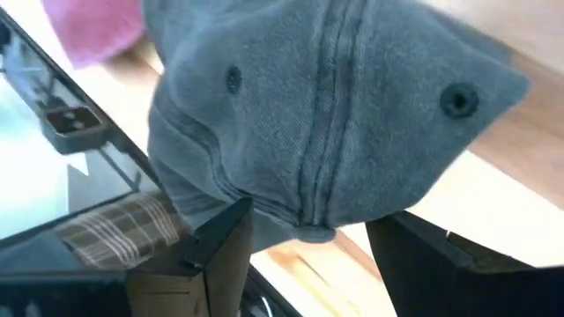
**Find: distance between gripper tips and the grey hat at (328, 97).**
It's 4.2 cm.

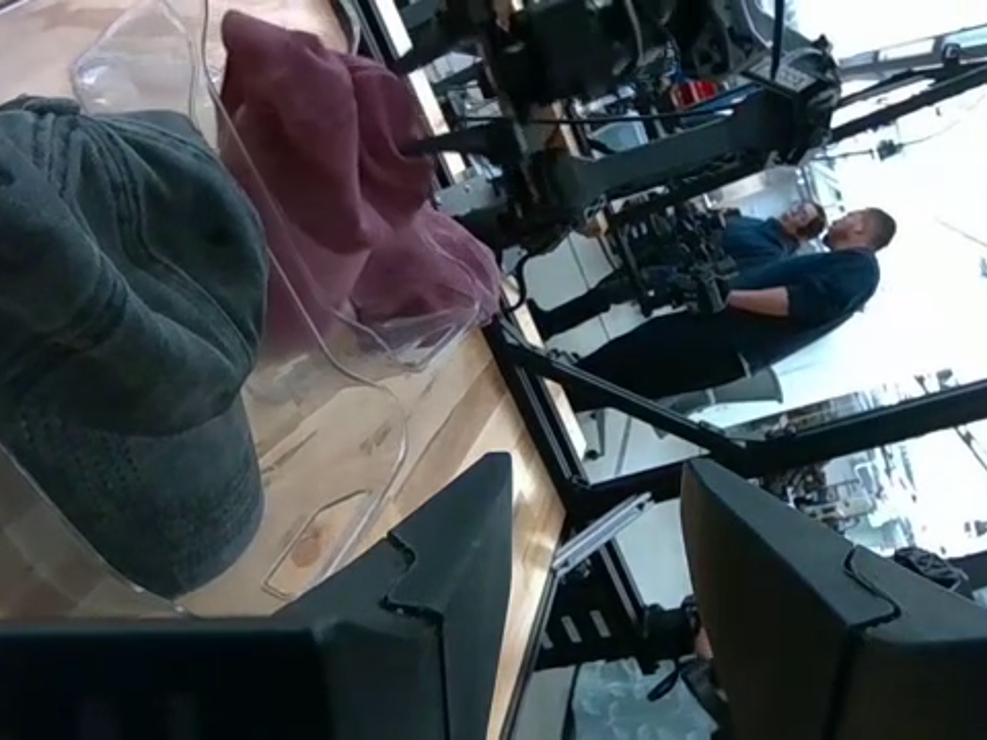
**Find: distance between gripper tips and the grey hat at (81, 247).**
It's 18.5 cm.

